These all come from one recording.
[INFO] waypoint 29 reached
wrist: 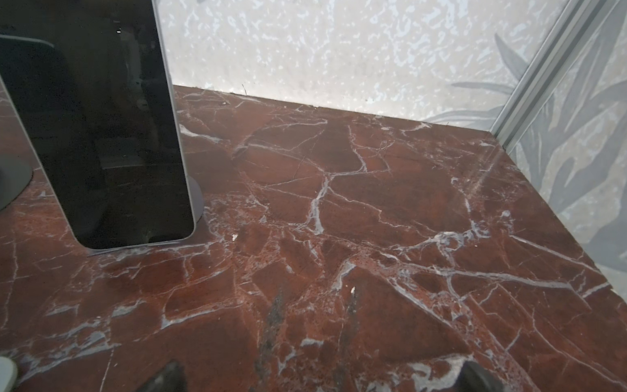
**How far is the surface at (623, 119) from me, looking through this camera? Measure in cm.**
30.4 centimeters.

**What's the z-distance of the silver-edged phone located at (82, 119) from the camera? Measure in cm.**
14.9 centimeters.

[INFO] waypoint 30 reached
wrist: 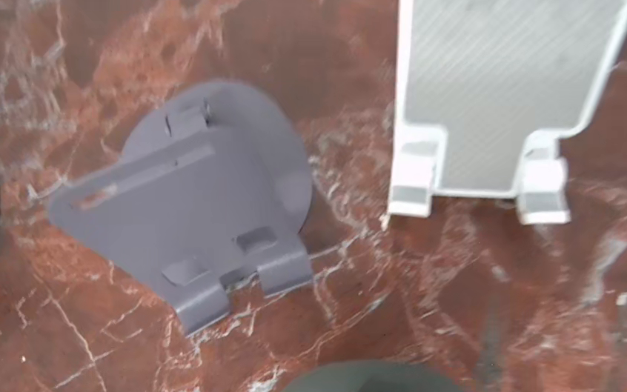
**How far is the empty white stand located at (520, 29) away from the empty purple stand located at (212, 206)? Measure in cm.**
10.6 centimeters.

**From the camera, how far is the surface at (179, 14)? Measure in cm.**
25.4 centimeters.

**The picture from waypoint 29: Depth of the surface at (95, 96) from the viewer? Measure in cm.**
14.6 centimeters.

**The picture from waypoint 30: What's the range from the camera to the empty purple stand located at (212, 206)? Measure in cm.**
16.3 centimeters.

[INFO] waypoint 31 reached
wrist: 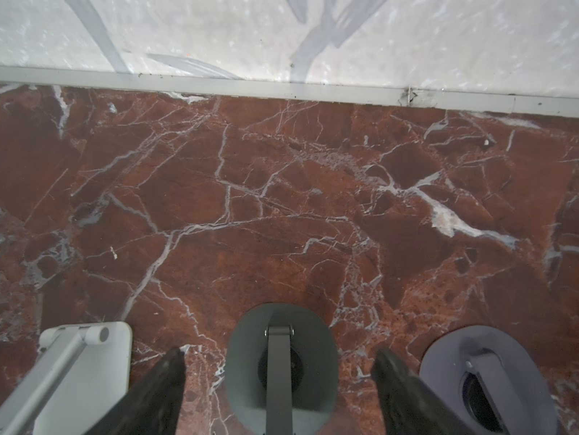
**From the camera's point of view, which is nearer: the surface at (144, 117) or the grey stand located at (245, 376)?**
The grey stand located at (245, 376).

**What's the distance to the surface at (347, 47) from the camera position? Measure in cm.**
23.3 centimeters.

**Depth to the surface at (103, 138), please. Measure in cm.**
23.3 centimeters.

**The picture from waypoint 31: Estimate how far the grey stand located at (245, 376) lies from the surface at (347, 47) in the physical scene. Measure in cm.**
27.6 centimeters.

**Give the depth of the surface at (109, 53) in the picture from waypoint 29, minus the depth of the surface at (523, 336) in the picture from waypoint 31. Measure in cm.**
-4.4 centimeters.

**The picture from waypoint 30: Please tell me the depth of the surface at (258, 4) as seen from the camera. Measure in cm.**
25.0 centimeters.

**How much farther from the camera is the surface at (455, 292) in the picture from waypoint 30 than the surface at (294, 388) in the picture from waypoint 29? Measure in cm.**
5.0 centimeters.

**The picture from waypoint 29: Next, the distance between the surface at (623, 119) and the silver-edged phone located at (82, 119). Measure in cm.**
48.9 centimeters.

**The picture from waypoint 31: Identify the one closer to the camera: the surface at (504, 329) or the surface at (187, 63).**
The surface at (504, 329).

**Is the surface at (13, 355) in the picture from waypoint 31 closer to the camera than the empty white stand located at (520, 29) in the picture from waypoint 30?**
No.

